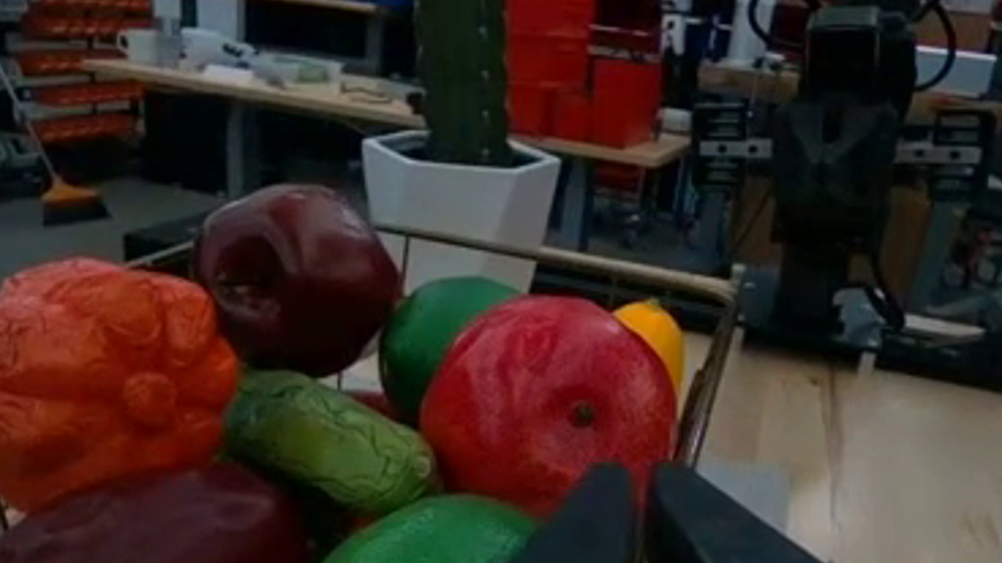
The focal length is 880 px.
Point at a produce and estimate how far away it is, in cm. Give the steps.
Position in the image: (88, 363)
Edges: (43, 265), (106, 479)
Size in pixels = sqrt((106 - 43)**2 + (479 - 265)**2) = 223 px
True size ~ 6.4 cm
Distance from the camera = focal length * true size / size in pixels = 880 * 6.4 / 223 = 25.3 cm
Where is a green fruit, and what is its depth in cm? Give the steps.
Position in the image: (434, 316)
Edges: (384, 390), (475, 279)
Size in pixels = sqrt((475 - 384)**2 + (390 - 279)**2) = 144 px
True size ~ 5.8 cm
Distance from the camera = focal length * true size / size in pixels = 880 * 5.8 / 144 = 35.4 cm
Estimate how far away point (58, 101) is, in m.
4.007
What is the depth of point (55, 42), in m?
4.015
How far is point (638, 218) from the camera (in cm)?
365.7
